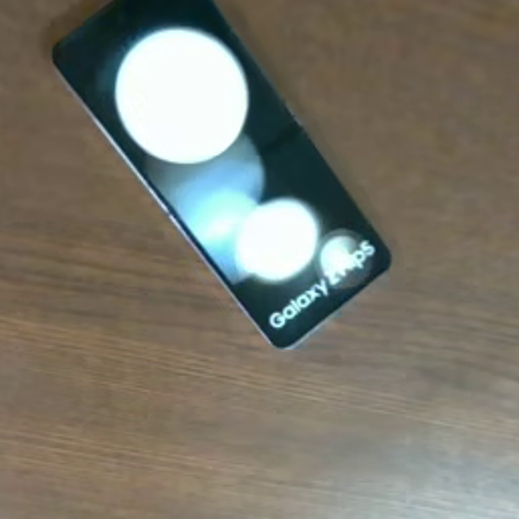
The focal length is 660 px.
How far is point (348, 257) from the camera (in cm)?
30.4
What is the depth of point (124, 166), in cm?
28.7
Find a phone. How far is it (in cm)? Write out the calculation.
Position in the image: (158, 65)
Edge pixels: (111, 3), (335, 310)
Size in the image = √((335 − 111)² + (310 − 3)²) = 380 px
Physical size ≈ 16.2 cm
Depth = focal length × physical size ÷ size in the image = 660 × 16.2 ÷ 380 = 28.1 cm
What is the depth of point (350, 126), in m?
0.30
